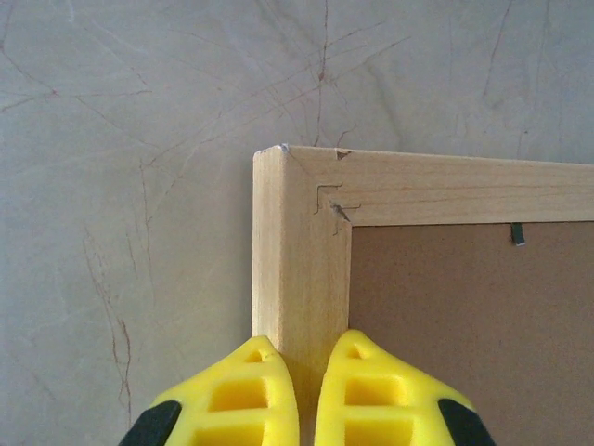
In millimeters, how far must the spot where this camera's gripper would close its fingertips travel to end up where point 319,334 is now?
9

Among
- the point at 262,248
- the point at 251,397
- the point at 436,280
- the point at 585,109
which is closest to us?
the point at 251,397

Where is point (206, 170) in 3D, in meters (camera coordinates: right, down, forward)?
(-0.025, -0.016, 0.106)

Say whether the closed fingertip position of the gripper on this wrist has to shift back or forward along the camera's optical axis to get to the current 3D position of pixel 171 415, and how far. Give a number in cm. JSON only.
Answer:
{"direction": "back", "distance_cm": 3.3}

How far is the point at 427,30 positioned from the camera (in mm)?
126

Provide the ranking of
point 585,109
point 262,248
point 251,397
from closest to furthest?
point 251,397 < point 262,248 < point 585,109

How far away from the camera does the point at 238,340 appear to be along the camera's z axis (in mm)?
114

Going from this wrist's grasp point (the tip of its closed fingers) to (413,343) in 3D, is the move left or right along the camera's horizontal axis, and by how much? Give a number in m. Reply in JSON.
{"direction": "right", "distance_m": 0.038}

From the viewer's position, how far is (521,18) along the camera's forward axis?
140 millimetres

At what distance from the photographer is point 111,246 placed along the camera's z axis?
0.099 meters

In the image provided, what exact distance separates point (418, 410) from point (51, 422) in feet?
0.318

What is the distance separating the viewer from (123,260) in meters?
0.101

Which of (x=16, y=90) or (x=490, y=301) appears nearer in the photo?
(x=16, y=90)

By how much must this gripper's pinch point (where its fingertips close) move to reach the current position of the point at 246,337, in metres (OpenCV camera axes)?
(-0.016, 0.001, 0.022)

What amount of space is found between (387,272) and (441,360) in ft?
0.136

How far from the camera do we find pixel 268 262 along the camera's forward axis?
9.5cm

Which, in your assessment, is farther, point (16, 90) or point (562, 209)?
point (562, 209)

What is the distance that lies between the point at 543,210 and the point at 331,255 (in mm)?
83

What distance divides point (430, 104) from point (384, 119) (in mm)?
20

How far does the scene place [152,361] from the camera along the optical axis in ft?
0.347

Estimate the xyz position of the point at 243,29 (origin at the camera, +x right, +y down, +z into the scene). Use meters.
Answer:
(-0.014, -0.057, 0.106)

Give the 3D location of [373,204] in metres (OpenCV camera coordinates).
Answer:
(0.022, -0.005, 0.100)

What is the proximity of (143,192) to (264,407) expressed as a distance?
0.064 m

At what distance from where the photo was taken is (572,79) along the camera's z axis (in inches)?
5.97

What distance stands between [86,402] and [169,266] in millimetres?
44

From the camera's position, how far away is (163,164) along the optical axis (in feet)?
0.335
